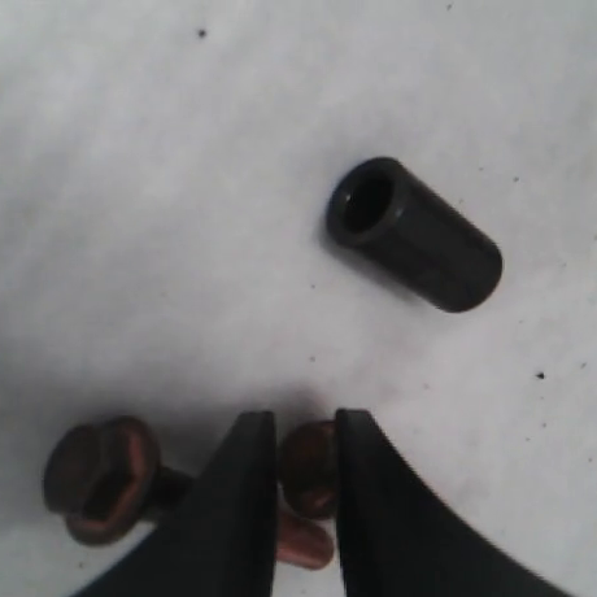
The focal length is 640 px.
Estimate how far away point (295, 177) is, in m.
0.111
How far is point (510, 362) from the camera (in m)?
0.165
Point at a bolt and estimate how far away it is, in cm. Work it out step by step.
Position in the image: (308, 474)
Endpoints: (308, 422), (308, 518)
Size in pixels = 518 - 422 = 96 px
Actual size ~ 1.8 cm
Depth = focal length * actual size / size in pixels = 640 * 1.8 / 96 = 12.0 cm
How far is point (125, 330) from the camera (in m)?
0.106
